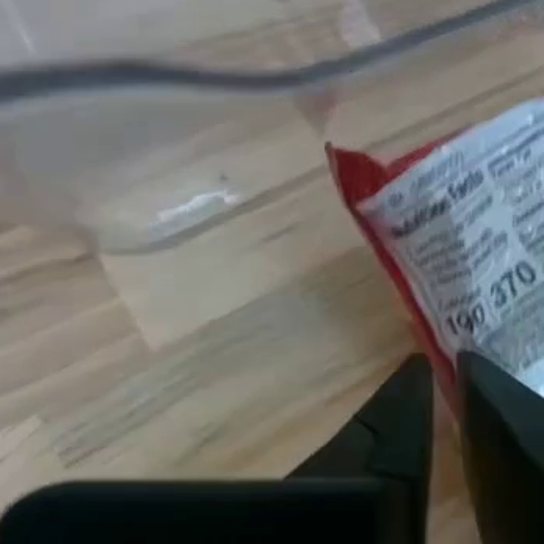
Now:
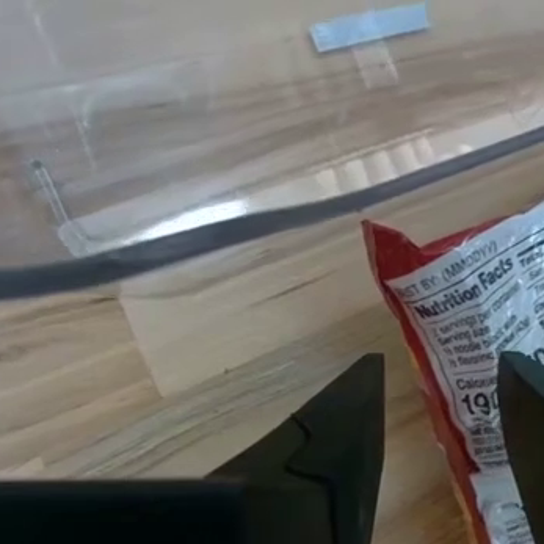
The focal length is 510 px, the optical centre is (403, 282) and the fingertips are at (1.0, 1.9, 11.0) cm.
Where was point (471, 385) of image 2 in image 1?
[452, 305]
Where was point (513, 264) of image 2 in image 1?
[484, 175]
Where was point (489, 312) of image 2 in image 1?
[463, 226]
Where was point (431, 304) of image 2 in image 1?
[402, 223]
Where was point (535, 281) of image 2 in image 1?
[509, 192]
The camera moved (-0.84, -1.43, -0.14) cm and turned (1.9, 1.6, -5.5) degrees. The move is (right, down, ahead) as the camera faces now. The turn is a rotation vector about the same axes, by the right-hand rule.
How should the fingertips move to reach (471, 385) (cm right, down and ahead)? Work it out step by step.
Same point in image 1: (452, 305)
Lens distortion: small
With the camera's turn undone = (452, 305) rotated by (-1.9, -1.6, 5.5) degrees = (435, 326)
Disparity in y = 326 − 385 = -59 px
Pixels from centre = 326 − 282 = 44 px
Depth = (focal length × move down − pixels from centre × move ahead) / disparity = (510 × (-1.43) − 44 × (-0.14)) / (-59) = (-729.3 − (-6.16)) / (-59) = -723.14 / (-59) = 12.3 cm
Right of the camera = (x − centre x) × depth / focal length = (471 − 403) × 12.3 / 510 = 1.6 cm
Down from the camera = (y − centre y) × depth / focal length = (385 − 282) × 12.3 / 510 = 2.5 cm
Offset = (right, down, depth) − fingertips = (1.6, 2.5, 12.3) − (1.0, 1.9, 11.0) = (0.6, 0.6, 1.3) cm
Would the fingertips close on that exact spot? maybe
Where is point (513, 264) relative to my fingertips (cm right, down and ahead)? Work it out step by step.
Same point in image 1: (484, 175)
Lens distortion: small
With the camera's turn undone = (484, 175) rotated by (-1.9, -1.6, 5.5) degrees = (478, 200)
Disparity in y = 200 − 264 = -64 px
Pixels from centre = 200 − 282 = -82 px
Depth = (focal length × move down − pixels from centre × move ahead) / disparity = (510 × (-1.43) − (-82) × (-0.14)) / (-64) = (-729.3 − 11.48) / (-64) = -740.78 / (-64) = 11.6 cm
Right of the camera = (x − centre x) × depth / focal length = (513 − 403) × 11.6 / 510 = 2.5 cm
Down from the camera = (y − centre y) × depth / focal length = (264 − 282) × 11.6 / 510 = -0.4 cm
Offset = (right, down, depth) − fingertips = (2.5, -0.4, 11.6) − (1.0, 1.9, 11.0) = (1.5, -2.3, 0.6) cm
Would the fingertips close on that exact spot? no
